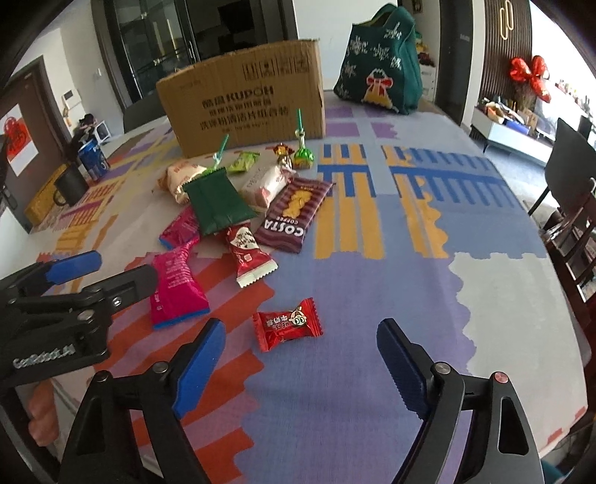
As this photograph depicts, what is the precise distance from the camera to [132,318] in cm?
16.4

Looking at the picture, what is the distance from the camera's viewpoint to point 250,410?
0.12 meters

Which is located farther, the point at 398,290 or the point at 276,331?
the point at 398,290

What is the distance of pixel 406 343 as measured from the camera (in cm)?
8.5

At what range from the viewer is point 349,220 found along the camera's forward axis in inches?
7.89

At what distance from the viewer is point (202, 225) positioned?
0.19 metres

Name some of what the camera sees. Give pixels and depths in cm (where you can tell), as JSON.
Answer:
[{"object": "small red candy", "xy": [289, 324], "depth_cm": 13.6}, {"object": "green gift bag", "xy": [380, 60]}]

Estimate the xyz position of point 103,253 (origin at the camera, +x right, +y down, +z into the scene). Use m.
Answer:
(-0.265, -0.004, 0.223)

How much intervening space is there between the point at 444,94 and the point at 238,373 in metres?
3.74

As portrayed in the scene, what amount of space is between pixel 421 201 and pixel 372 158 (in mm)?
90

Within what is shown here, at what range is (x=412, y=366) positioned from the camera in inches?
2.86

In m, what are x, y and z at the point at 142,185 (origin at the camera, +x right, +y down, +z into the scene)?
(-0.269, -0.121, 0.307)

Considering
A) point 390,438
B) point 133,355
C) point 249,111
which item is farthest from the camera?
point 249,111

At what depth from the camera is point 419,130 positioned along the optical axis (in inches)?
11.94

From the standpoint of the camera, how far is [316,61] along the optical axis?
0.20 metres

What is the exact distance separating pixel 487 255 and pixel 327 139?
0.25 meters

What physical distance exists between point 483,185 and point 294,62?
279 millimetres

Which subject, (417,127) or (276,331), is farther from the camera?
(417,127)
